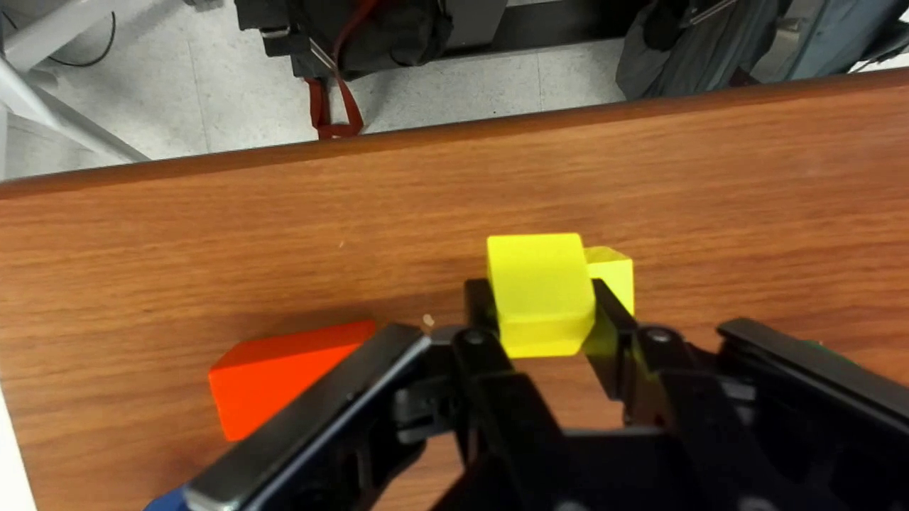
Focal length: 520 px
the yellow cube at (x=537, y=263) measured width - 29 mm
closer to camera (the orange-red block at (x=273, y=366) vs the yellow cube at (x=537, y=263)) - the yellow cube
